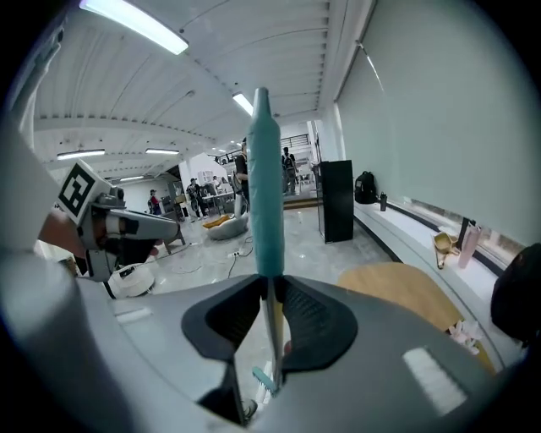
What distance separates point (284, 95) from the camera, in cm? About 233.8 cm.
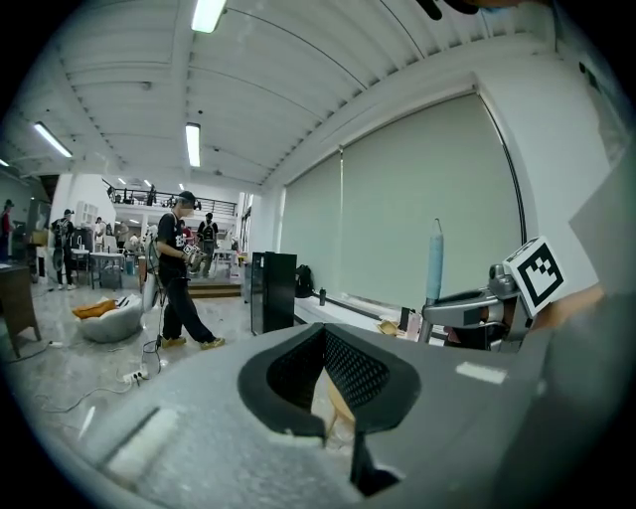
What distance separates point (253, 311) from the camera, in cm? About 164.9 cm.
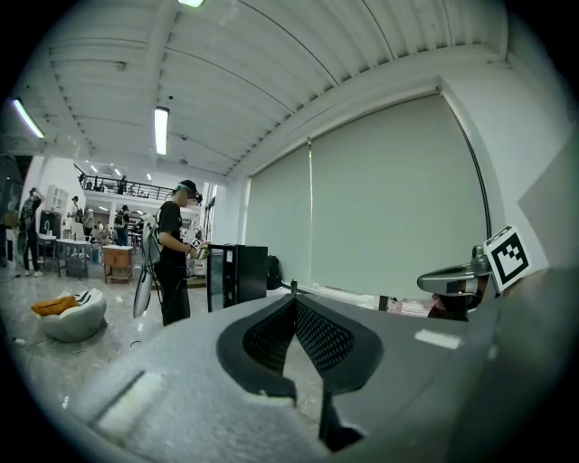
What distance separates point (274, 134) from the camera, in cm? About 199.5 cm.
